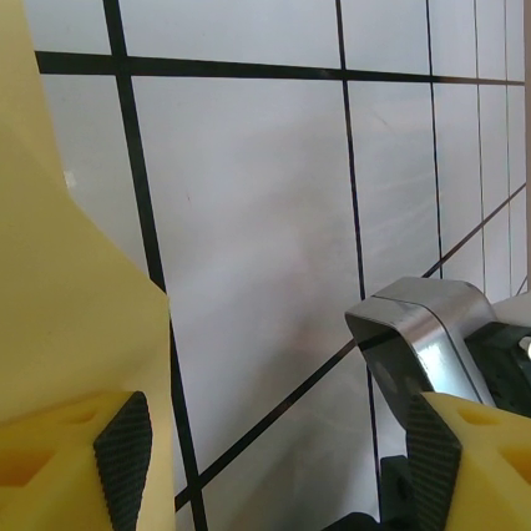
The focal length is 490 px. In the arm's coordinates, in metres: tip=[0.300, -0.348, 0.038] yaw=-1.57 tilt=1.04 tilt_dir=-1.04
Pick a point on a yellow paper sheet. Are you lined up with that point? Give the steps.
Yellow paper sheet: pixel (14, 312)
Where the gripper would land if it went straight down: (162, 384)
Offset right in the picture ≈ -0.035 m
Offset up in the picture ≈ 0.022 m
Picture right, in the arm's axes = (cos(yaw), sin(yaw)) = (cos(-1.57), sin(-1.57)) = (0.001, -1.000)
Picture up, in the arm's axes = (-sin(yaw), cos(yaw)) = (1.000, 0.001)
Move = offset right · picture right + offset up · picture up = -0.035 · (0.001, -1.000) + 0.022 · (1.000, 0.001) = (0.022, 0.035) m
Target = tip + move = (0.300, -0.348) + (0.022, 0.035) = (0.322, -0.313) m
Distance to move = √(0.022² + 0.035²) = 0.041 m
Lined up (within 0.02 m)? 0.041 ≥ 0.02, so no
